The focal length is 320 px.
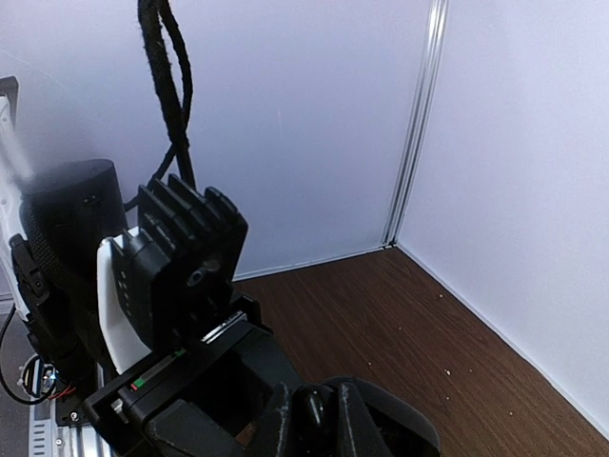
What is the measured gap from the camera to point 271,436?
0.208 feet

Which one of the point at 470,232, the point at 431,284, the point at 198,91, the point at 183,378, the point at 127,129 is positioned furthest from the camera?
the point at 431,284

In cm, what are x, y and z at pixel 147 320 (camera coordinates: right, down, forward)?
(-4.5, 2.6, 8.0)

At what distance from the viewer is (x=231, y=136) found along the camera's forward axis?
559mm

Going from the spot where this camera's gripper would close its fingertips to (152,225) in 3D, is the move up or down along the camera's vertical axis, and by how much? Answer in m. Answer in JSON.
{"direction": "up", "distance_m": 0.055}

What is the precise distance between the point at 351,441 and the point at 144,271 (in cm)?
6.1

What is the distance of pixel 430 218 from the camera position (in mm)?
759

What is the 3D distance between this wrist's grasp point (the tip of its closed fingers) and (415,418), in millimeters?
38

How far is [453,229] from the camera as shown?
69.8 centimetres

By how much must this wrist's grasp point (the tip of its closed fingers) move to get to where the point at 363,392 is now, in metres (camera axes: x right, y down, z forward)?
(0.017, 0.002, 0.006)

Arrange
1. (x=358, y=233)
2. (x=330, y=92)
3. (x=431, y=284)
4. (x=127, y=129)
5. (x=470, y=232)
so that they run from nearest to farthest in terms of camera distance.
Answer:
(x=127, y=129) < (x=330, y=92) < (x=470, y=232) < (x=431, y=284) < (x=358, y=233)

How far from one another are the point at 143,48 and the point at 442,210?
2.298 feet

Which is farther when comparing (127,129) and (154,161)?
(154,161)

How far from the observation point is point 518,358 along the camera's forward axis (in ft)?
1.67

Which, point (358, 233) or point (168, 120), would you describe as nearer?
point (168, 120)

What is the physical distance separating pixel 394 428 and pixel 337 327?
479 millimetres

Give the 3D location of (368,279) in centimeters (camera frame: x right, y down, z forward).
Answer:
(13.1, 11.6, 69.4)

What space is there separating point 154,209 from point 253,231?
0.61 meters

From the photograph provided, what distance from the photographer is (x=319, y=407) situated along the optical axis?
83 millimetres

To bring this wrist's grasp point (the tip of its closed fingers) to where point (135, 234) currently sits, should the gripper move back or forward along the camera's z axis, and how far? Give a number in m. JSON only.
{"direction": "back", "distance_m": 0.021}

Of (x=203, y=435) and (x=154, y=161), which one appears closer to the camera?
(x=203, y=435)

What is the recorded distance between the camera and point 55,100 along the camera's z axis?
0.37 metres

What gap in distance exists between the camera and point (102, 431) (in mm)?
91

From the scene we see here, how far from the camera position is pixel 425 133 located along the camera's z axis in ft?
2.41

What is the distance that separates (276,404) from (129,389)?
70 millimetres

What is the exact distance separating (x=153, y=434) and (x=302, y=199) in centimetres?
62.5

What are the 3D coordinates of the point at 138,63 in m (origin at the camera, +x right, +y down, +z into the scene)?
(-0.269, -0.257, 0.415)
